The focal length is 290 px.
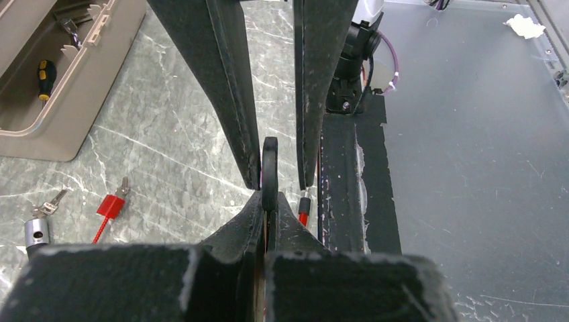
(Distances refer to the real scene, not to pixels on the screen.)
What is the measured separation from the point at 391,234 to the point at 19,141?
1.769 feet

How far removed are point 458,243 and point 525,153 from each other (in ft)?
0.773

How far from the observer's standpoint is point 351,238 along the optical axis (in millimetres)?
435

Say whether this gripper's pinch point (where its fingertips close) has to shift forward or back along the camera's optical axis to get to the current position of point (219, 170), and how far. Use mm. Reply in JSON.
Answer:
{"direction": "forward", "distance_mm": 330}

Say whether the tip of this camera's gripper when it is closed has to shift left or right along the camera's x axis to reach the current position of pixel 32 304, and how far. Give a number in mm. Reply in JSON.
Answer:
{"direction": "left", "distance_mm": 21}

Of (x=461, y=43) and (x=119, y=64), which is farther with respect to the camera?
(x=461, y=43)

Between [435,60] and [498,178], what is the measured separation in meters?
0.281

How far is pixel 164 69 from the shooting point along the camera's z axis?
576 mm

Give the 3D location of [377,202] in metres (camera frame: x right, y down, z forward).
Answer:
(0.149, 0.064, 0.460)

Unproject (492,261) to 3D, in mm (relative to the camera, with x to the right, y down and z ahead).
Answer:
(311, 148, 427)

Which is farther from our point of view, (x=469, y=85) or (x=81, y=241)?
(x=469, y=85)

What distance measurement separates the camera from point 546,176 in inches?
19.66

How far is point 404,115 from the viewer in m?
0.544

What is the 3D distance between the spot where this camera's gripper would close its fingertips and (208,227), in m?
0.315

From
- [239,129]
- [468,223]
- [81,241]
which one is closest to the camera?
[239,129]

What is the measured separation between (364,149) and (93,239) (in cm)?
44.0

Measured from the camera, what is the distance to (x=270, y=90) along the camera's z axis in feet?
1.845

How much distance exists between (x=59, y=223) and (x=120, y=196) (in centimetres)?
9.1

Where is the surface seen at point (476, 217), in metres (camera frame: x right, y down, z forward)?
(0.307, 0.086, 0.458)

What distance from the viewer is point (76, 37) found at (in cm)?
52.1

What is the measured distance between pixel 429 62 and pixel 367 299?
2.285 feet

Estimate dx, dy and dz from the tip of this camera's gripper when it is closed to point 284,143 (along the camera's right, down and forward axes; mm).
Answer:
(7, -52, 360)

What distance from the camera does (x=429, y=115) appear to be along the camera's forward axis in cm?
54.8

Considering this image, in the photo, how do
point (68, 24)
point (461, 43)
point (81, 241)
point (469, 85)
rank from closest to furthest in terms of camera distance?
1. point (81, 241)
2. point (68, 24)
3. point (469, 85)
4. point (461, 43)

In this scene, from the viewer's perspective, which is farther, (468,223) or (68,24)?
(68,24)

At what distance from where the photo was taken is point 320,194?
467mm

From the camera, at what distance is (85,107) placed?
0.473m
